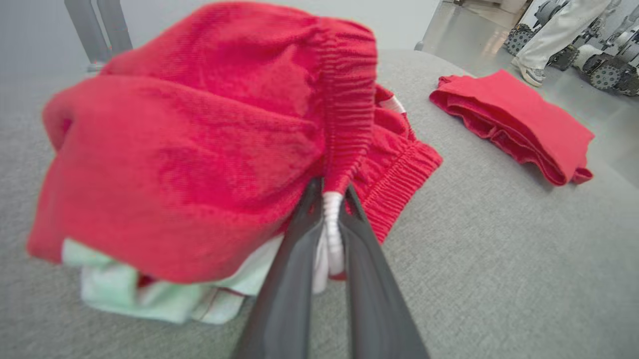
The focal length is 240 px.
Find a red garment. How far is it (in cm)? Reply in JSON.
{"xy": [504, 111], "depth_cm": 23.6}
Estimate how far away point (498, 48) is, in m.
2.38
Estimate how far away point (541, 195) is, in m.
0.22
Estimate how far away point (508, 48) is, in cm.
233.6
